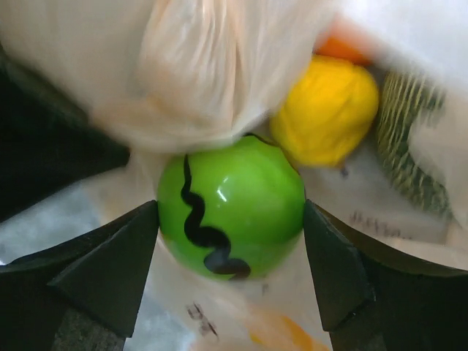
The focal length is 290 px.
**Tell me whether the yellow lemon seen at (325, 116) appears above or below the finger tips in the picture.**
above

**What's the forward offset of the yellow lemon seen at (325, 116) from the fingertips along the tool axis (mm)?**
41 millimetres

